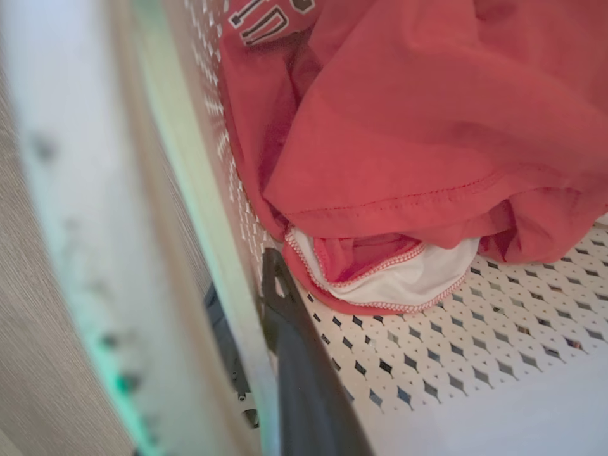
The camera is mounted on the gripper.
> The spot at pixel [421, 199] is less than 190 mm from camera, true?
Yes
> I'm checking: the spot at pixel [260, 160] further than 62 mm from the camera?
Yes
> If I'm looking through this camera, how far away is the spot at pixel [465, 211] (millimetres)?
151
> Estimate the distance that separates the spot at pixel [431, 235] and the spot at pixel [260, 160]. I need it in millimetres.
90
> Estimate the distance that separates the spot at pixel [465, 211] and the spot at pixel [6, 258]. I need it in millimetres.
484
> Depth reading at the spot at pixel [13, 164] (millimetres)?
308
> When you look at this picture and think about how far things are from the camera, which would you say is nearer, the spot at pixel [365, 221] or the spot at pixel [6, 258]?
spot at pixel [365, 221]
